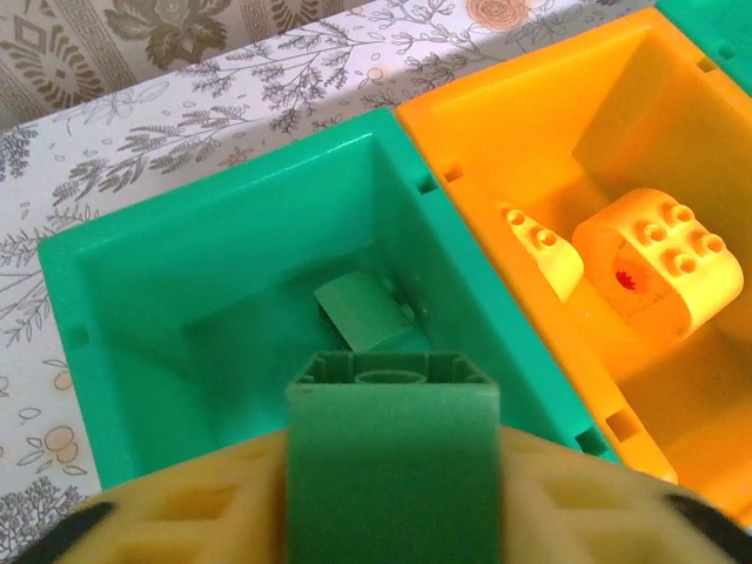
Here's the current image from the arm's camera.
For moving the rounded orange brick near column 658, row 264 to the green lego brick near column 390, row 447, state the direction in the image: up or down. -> down
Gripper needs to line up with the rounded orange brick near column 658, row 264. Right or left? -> right
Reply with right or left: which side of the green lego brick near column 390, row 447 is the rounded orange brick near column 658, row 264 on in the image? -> right
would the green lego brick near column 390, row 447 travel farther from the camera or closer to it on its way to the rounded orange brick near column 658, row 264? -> farther
